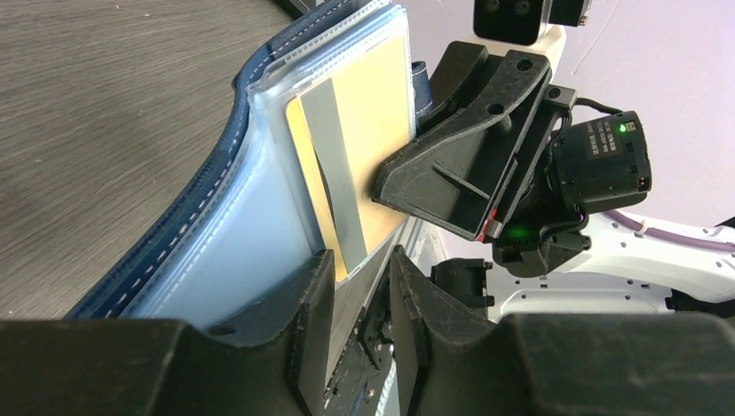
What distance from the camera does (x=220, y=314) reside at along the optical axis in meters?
0.103

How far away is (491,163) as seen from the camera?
19.7 centimetres

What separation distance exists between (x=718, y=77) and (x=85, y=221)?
787 mm

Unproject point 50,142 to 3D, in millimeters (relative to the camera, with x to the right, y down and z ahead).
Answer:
(-175, -36, 208)

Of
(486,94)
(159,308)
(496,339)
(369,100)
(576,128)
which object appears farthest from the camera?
(576,128)

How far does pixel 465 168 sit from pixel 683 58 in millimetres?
588

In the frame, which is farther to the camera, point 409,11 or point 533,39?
point 409,11

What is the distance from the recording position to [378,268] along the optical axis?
0.555 meters

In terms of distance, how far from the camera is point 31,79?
0.673 feet

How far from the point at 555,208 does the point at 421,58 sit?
0.442 meters

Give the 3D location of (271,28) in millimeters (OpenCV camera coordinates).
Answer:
(-103, -192, 409)

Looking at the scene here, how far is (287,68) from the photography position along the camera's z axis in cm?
10.4

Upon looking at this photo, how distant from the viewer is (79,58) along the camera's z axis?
0.749 feet

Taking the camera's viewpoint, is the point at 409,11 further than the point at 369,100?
Yes

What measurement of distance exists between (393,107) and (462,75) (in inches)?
3.15

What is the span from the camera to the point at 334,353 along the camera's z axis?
16.73 inches

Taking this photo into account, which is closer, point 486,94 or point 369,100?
point 369,100

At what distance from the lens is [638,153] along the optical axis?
0.243m

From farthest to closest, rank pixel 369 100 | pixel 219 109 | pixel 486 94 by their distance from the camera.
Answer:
pixel 219 109, pixel 486 94, pixel 369 100

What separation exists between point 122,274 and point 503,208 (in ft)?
0.593

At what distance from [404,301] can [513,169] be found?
0.458 ft

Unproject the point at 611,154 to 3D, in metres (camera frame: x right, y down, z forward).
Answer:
(0.160, -0.035, 0.250)

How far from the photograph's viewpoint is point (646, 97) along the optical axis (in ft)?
1.960
